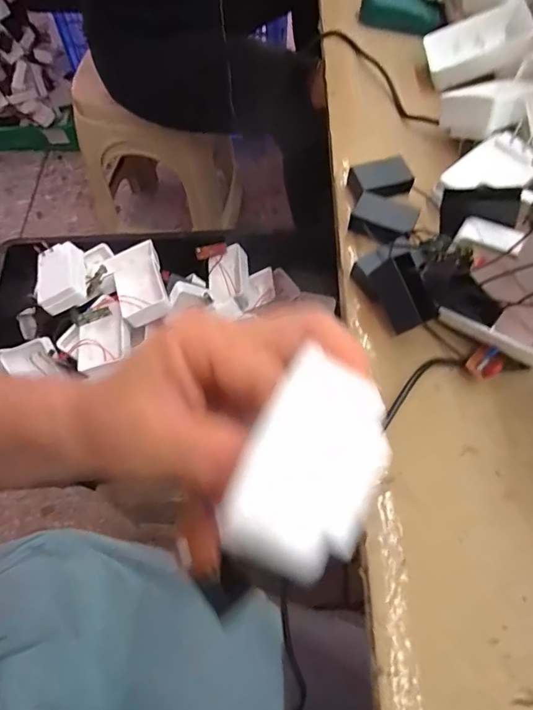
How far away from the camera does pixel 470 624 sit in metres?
0.242

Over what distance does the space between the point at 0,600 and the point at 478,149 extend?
0.524 m

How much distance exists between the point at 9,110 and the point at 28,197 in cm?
26.4

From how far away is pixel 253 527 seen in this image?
0.108 m

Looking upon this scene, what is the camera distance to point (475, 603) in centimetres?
24.6

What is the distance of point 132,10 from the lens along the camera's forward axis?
69.9 cm

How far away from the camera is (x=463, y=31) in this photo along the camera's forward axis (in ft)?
1.442

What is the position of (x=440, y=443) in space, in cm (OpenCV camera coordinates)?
(11.2, 5.7, 28.5)

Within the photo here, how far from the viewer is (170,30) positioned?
735 mm

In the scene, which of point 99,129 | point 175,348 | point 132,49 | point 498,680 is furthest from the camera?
point 99,129

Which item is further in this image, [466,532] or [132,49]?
[132,49]

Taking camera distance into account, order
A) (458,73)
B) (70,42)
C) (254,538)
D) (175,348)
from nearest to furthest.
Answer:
(254,538), (175,348), (458,73), (70,42)

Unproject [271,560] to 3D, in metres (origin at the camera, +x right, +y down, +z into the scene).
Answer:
(0.001, 0.050, 0.108)

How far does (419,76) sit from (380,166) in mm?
162

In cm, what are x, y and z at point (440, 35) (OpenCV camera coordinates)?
(17.6, -32.2, 44.4)

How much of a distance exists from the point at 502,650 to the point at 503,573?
38 mm

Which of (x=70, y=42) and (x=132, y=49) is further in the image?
(x=70, y=42)

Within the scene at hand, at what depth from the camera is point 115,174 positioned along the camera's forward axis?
4.204 feet

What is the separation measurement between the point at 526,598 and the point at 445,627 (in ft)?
0.164

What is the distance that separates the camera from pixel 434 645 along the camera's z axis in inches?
9.29

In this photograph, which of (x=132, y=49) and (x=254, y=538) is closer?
(x=254, y=538)

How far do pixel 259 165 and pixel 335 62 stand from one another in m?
0.847

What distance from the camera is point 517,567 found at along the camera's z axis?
0.832ft
